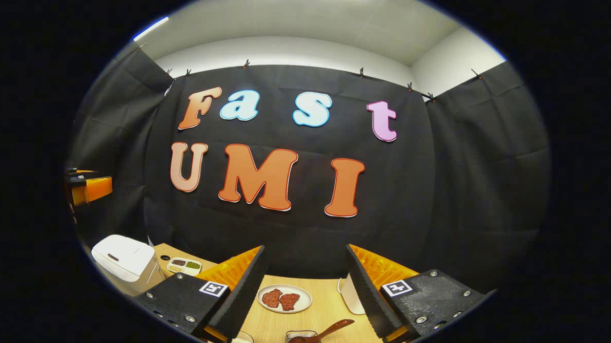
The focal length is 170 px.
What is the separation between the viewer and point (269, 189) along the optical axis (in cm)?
72.3

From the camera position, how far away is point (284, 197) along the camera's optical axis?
722 mm

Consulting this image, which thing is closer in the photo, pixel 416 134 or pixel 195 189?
pixel 195 189

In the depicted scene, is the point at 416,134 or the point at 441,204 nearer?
the point at 441,204

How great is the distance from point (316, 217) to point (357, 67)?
1.365 m

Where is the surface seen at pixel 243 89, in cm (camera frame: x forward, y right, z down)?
(77.4, -34.5, -52.2)

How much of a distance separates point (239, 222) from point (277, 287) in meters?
0.380

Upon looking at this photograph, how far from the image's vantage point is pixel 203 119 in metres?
0.741

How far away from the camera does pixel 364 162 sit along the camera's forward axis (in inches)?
30.09

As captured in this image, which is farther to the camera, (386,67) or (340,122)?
(386,67)

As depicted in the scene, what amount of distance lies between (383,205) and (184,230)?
110.0cm

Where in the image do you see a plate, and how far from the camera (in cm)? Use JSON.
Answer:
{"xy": [284, 298], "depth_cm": 41.1}

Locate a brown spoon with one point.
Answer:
(317, 337)

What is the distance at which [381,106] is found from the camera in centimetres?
83.1

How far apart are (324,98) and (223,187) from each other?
0.736 m

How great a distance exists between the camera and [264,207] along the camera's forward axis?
71.2 cm

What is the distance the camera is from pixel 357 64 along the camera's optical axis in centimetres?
110.0

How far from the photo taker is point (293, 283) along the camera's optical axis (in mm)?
551

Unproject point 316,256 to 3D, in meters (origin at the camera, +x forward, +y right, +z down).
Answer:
(0.693, 0.050, 0.463)
